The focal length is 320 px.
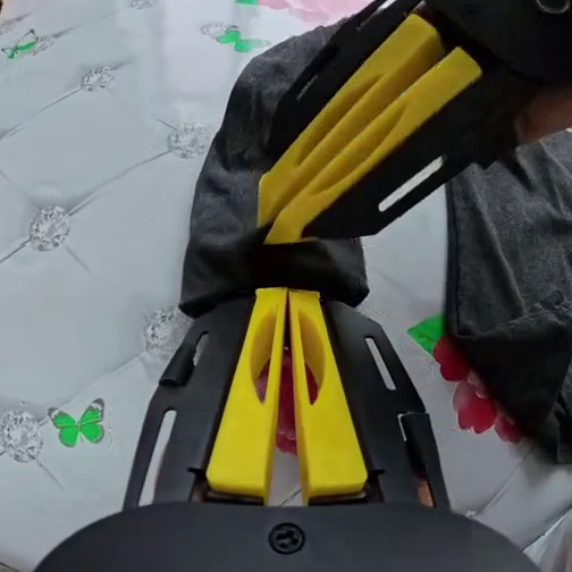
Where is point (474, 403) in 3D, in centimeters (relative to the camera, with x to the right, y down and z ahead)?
(15.0, 9.3, 21.7)

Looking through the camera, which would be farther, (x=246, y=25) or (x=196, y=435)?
(x=246, y=25)

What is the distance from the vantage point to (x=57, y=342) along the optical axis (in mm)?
188

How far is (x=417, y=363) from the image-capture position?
0.220m

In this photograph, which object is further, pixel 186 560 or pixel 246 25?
pixel 246 25

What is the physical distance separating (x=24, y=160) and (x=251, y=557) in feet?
1.070

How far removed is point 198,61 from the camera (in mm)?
262

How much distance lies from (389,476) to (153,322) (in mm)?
181

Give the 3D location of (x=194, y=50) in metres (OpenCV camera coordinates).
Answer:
(-0.095, -0.239, 0.266)

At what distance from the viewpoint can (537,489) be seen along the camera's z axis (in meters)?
0.198

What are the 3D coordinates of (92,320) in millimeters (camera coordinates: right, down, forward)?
(-133, 23, 196)

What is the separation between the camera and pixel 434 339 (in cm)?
22.7

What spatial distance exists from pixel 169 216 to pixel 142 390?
0.124m

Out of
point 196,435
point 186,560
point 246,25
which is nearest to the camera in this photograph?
point 186,560

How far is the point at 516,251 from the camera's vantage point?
0.248 metres

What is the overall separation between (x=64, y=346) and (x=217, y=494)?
0.620 ft

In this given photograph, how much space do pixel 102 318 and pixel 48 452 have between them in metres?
0.104

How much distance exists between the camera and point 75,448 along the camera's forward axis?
0.170 meters

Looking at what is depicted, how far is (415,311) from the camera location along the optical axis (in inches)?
9.06

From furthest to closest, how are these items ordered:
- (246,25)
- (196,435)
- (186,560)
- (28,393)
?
(246,25)
(28,393)
(196,435)
(186,560)

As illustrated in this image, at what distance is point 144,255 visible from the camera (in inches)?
8.37

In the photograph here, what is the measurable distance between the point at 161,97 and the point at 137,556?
31.2 cm

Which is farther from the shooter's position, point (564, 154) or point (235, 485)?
point (564, 154)
